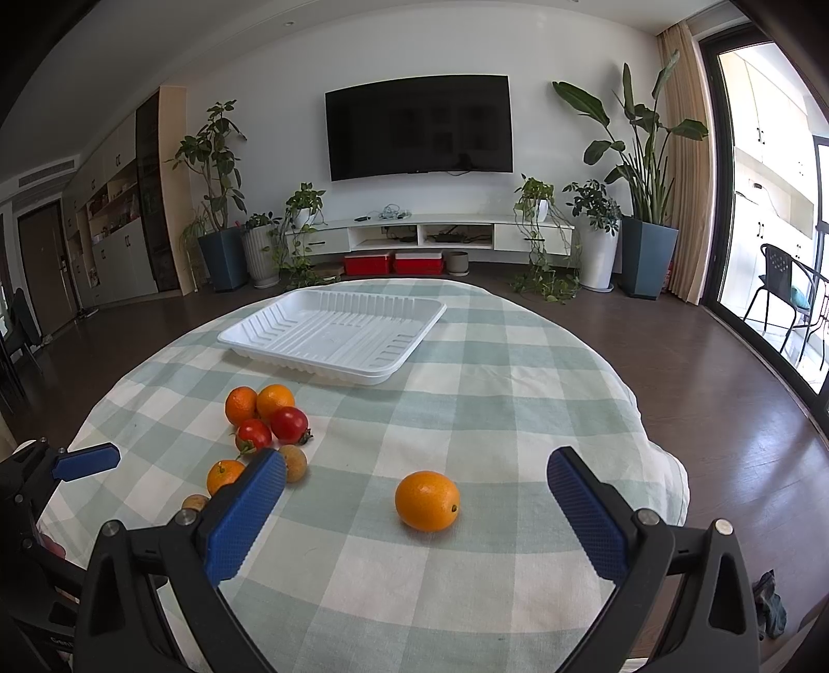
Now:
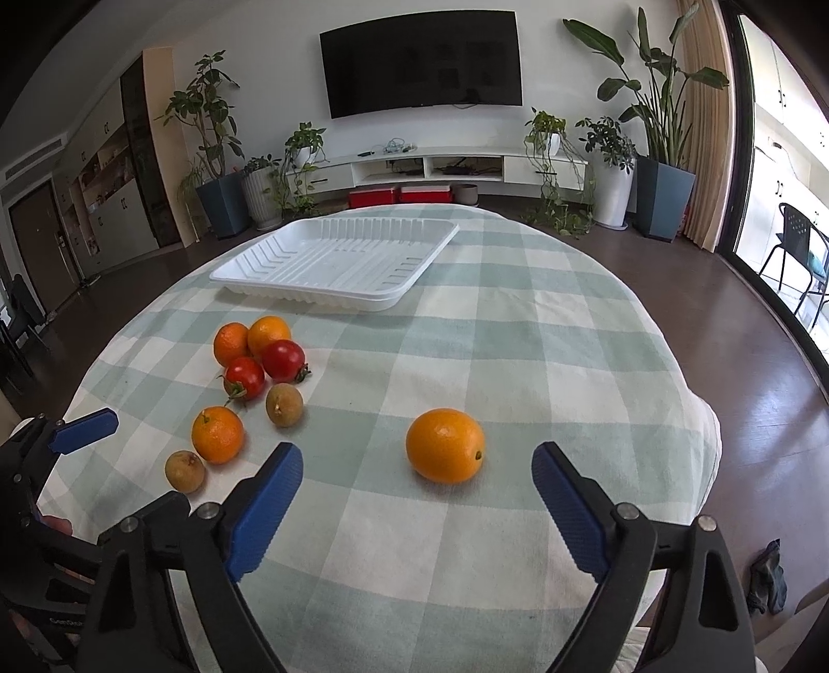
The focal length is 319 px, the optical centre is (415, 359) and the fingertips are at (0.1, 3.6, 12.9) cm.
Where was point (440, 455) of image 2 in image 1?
[421, 508]
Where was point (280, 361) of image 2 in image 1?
[286, 425]
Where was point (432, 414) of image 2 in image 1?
[416, 475]
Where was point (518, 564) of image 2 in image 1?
[488, 596]
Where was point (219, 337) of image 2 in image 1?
[231, 399]
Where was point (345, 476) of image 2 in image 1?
[342, 524]
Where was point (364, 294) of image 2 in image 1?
[359, 370]
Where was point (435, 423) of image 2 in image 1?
[418, 482]
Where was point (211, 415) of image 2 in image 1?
[226, 467]
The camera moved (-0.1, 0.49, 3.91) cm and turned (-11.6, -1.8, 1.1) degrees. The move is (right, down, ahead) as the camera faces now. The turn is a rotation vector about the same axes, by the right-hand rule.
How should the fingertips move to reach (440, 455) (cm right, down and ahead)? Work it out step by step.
Same point in image 1: (421, 508)
Lens distortion: too large to triangulate
Depth ≈ 14.4 cm
Right of the camera ≈ 1.1 cm
Down from the camera ≈ 4.5 cm
From the fingertips = (right, down, depth) - fingertips = (1.1, 4.5, 14.4) - (0.1, 3.6, 12.9) = (1.0, 0.9, 1.5) cm
Would the fingertips close on that exact spot? maybe
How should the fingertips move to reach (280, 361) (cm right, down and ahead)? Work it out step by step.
Same point in image 1: (286, 425)
Lens distortion: too large to triangulate
Depth ≈ 21.5 cm
Right of the camera ≈ -9.7 cm
Down from the camera ≈ 0.1 cm
From the fingertips = (right, down, depth) - fingertips = (-9.7, 0.1, 21.5) - (0.1, 3.6, 12.9) = (-9.8, -3.5, 8.6) cm
Would the fingertips close on that exact spot? no
